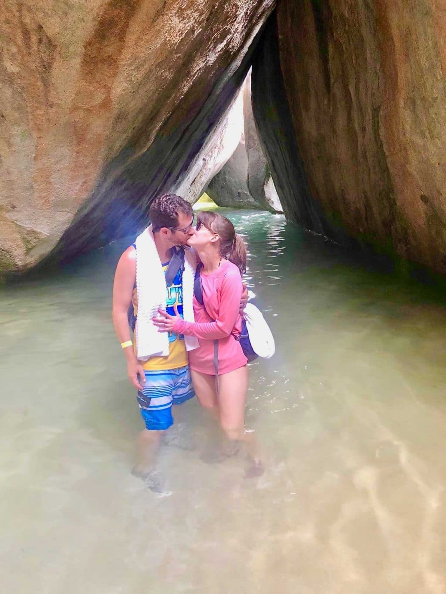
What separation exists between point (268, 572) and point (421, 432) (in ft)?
4.35

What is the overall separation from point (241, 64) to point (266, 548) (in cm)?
796

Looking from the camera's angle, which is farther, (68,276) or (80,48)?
(68,276)

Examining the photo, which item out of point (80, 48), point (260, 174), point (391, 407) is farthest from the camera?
point (260, 174)

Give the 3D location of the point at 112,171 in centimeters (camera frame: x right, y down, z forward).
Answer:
(-131, -148, 569)

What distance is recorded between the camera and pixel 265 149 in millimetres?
12859

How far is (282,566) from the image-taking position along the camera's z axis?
187cm

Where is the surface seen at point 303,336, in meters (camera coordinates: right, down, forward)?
(0.72, 0.36, 4.34)

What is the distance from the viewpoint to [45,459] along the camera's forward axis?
2.61 metres

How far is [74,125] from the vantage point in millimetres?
4785

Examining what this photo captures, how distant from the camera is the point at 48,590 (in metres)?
1.79

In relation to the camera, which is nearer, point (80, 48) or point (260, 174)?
point (80, 48)

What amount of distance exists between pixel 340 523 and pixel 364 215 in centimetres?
527

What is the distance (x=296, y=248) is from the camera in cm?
901

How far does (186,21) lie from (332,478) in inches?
162

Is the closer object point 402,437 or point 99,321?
point 402,437

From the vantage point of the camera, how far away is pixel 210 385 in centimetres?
270

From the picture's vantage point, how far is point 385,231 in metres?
6.19

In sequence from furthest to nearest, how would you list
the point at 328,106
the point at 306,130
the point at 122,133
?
the point at 306,130
the point at 328,106
the point at 122,133

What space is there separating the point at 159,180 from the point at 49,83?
3936mm

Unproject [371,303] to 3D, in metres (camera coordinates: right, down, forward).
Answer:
(1.58, 0.07, 5.14)

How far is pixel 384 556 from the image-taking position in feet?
6.22

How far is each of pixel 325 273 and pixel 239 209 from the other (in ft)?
45.1
